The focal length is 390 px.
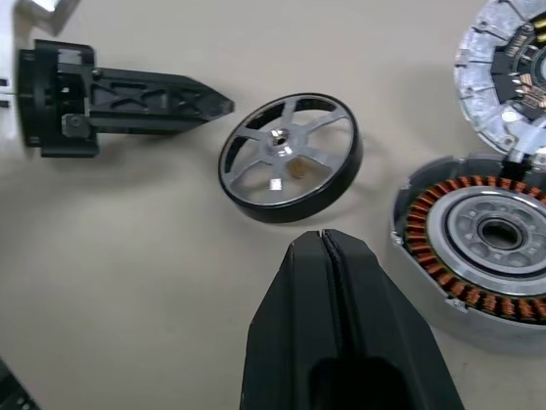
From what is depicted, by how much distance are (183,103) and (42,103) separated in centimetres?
7.0

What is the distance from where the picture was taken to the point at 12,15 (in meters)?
0.18

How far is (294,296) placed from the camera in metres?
0.07

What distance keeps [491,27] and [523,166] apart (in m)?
0.07

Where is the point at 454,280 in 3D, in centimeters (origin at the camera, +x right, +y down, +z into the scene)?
(7.1, 2.9, 14.9)

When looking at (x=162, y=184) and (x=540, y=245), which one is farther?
(x=162, y=184)

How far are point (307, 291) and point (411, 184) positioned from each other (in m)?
0.13

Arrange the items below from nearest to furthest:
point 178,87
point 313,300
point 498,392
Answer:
point 313,300 → point 498,392 → point 178,87

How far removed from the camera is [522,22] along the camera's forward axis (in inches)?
6.71

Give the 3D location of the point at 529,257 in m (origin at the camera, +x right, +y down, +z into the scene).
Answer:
(0.101, 0.021, 0.150)

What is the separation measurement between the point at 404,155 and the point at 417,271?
0.315 ft

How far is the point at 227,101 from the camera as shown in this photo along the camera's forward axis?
23.1cm

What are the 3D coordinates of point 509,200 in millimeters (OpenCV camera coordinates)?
(104, -2, 167)

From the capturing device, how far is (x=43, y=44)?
199 mm

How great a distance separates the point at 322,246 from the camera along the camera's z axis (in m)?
0.09

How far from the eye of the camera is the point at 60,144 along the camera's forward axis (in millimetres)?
206

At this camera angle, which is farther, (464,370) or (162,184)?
(162,184)

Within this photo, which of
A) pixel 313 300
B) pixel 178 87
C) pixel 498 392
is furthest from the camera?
pixel 178 87

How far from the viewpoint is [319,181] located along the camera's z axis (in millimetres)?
206

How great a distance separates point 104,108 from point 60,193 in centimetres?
7.5

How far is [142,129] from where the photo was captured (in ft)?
0.72

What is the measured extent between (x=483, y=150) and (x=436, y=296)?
0.12 metres

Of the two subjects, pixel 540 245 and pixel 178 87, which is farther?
pixel 178 87
